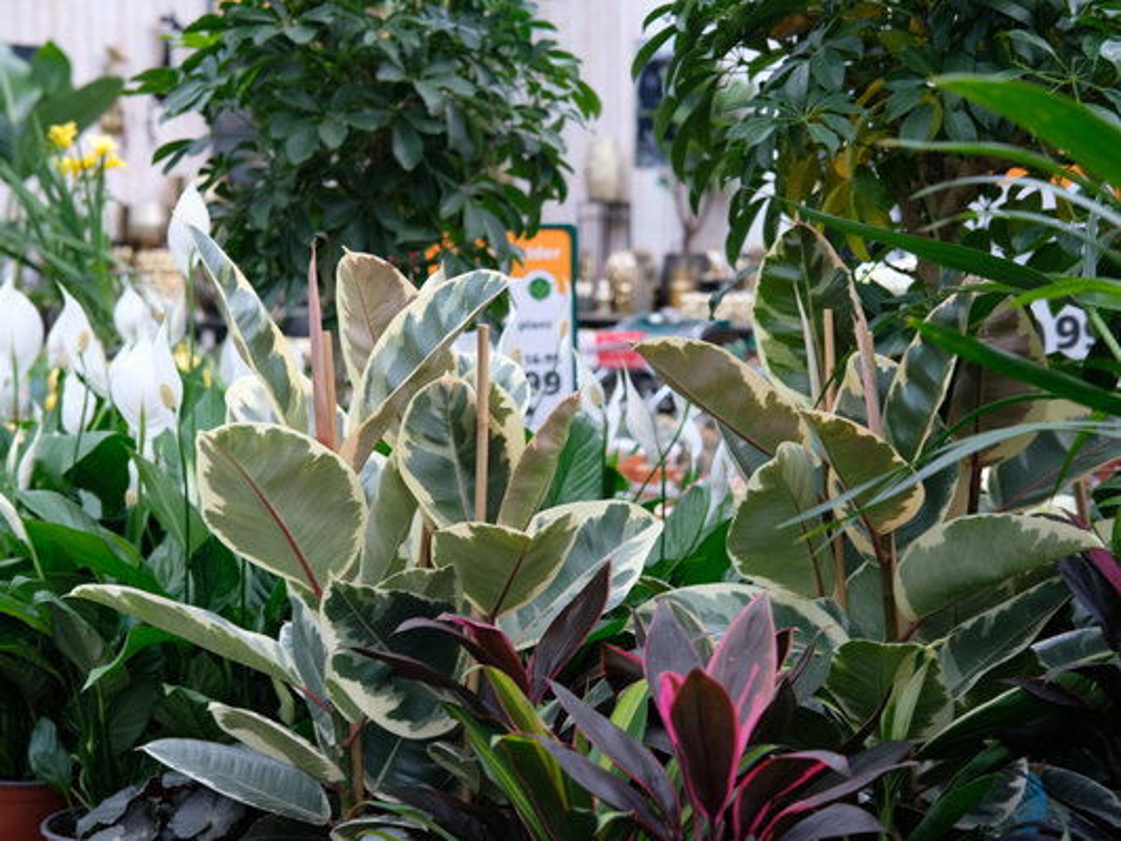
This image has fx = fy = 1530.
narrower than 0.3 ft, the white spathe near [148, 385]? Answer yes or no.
Yes.
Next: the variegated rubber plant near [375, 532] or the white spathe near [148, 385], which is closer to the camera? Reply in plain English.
That's the variegated rubber plant.
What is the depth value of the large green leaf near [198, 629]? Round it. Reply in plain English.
Roughly 4 ft from the viewpoint.
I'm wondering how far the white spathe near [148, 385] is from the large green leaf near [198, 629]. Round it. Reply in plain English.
Roughly 1 ft in a straight line.
